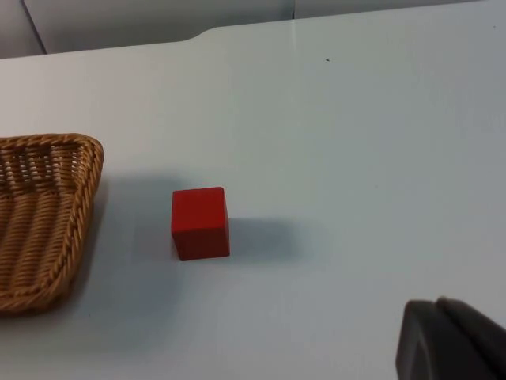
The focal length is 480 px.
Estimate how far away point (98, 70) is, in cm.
69.8
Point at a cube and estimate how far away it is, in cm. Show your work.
Pixel: (199, 229)
Endpoints: (196, 189), (202, 258)
Size in the image = √((202 - 196)² + (258 - 189)²) = 69 px
Actual size ≈ 6.6 cm
Depth = focal length × actual size / size in the image = 480 × 6.6 / 69 = 45.9 cm
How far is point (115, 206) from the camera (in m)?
0.524
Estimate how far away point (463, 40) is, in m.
0.684
